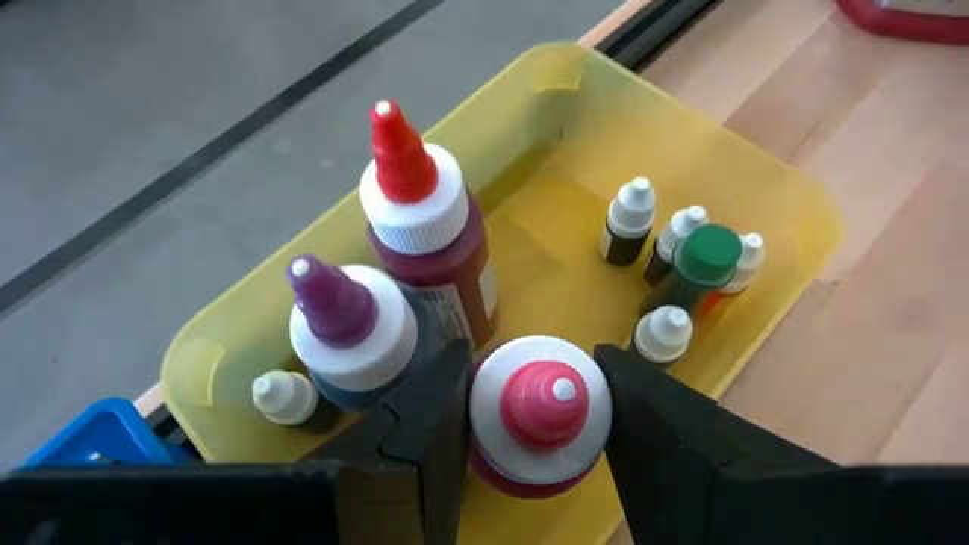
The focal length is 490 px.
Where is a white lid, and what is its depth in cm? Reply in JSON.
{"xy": [283, 391], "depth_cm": 16.0}
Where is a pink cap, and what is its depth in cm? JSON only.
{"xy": [547, 392], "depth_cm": 8.2}
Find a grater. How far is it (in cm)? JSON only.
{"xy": [894, 23], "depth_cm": 26.3}
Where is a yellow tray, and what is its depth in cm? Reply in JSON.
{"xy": [567, 127], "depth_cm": 21.7}
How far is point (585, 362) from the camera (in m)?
0.092
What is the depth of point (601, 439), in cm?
9.0
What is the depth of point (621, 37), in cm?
25.6
